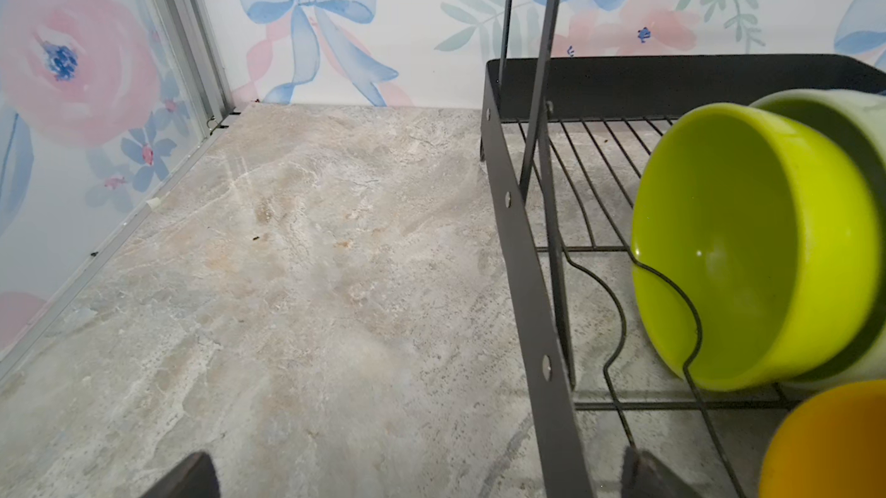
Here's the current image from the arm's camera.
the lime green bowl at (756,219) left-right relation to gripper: Right
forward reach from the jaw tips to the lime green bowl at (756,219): 10 centimeters
